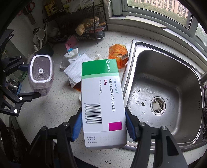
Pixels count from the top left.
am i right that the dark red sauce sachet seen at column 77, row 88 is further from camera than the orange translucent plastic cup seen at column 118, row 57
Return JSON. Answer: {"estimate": true}
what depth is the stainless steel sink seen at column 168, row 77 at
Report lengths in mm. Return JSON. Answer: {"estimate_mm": 345}
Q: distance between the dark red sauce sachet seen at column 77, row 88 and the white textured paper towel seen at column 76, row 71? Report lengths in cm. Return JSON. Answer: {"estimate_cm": 5.1}
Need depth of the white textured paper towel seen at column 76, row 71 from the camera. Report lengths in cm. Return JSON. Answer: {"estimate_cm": 21.8}
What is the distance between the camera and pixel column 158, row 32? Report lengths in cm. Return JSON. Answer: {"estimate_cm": 25.0}
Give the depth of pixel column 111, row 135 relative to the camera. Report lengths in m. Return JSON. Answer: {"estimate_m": 0.084}
